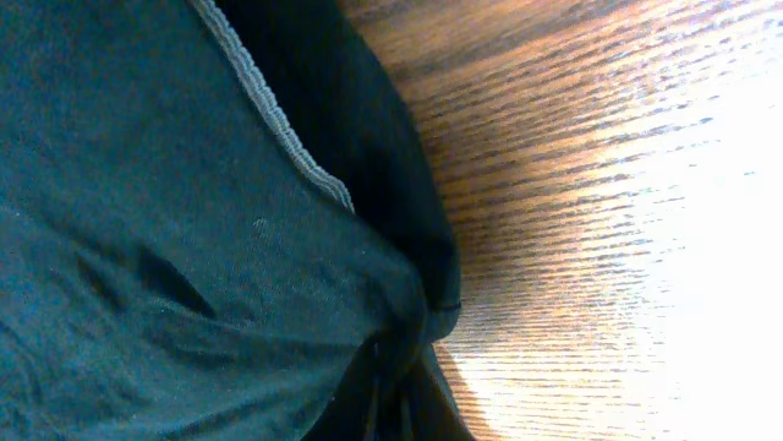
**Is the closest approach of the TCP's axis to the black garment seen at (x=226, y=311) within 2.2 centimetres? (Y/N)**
N.

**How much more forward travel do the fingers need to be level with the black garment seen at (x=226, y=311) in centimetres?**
Roughly 1.6 centimetres.

